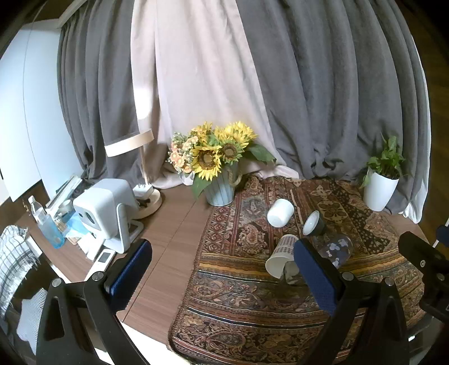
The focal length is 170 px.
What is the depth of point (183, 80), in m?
0.503
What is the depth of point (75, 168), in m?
0.843
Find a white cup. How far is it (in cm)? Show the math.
Pixel: (279, 213)
Endpoints: (272, 225), (288, 200)
Span in pixels = sqrt((288 - 272)**2 + (225 - 200)**2) = 30 px
Actual span ~ 8.6 cm
Distance from the camera = focal length * actual span / span in pixels = 170 * 8.6 / 30 = 48.7 cm
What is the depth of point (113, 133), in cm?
62.7
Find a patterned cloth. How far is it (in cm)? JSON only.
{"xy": [236, 316], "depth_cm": 27.2}
